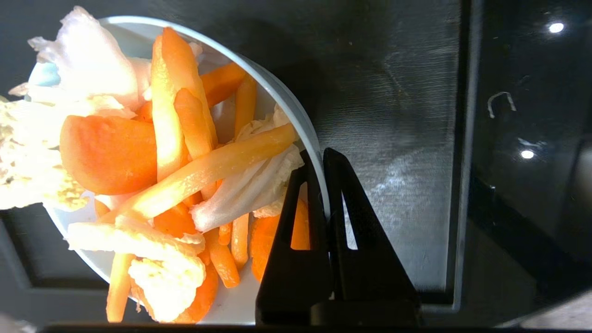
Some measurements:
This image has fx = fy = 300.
Input: How far off is the surface at <557, 289> from the surface at <429, 256> (centimeters)?
Output: 8.1
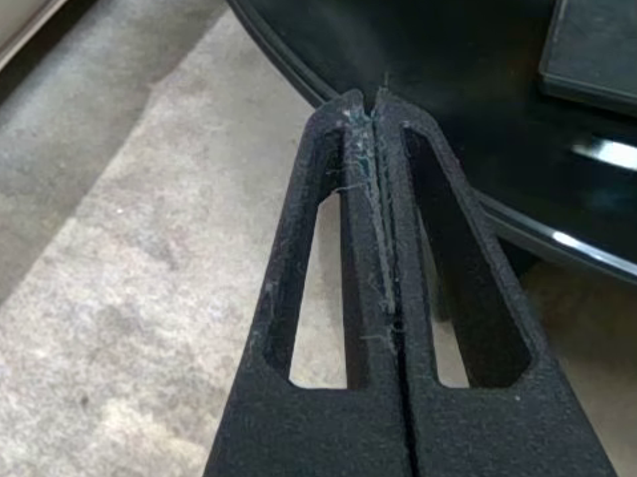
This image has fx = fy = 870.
Input: How far off is the surface at <334, 67> from the surface at <141, 397> (centimeters)?
Output: 46.5
